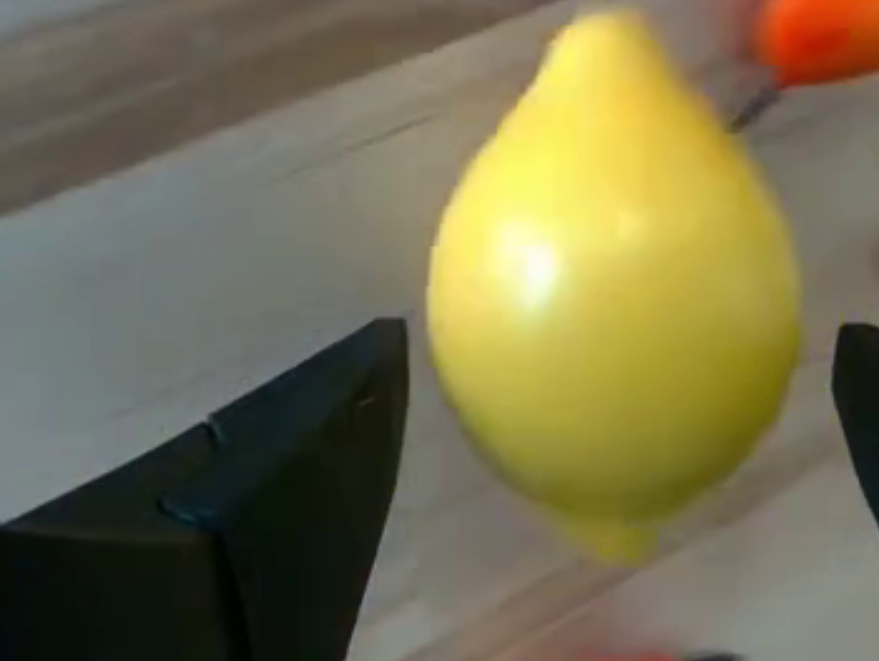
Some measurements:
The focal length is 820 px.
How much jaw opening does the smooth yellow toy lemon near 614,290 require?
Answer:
4.3 cm
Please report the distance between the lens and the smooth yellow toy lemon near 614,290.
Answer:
8.2 cm
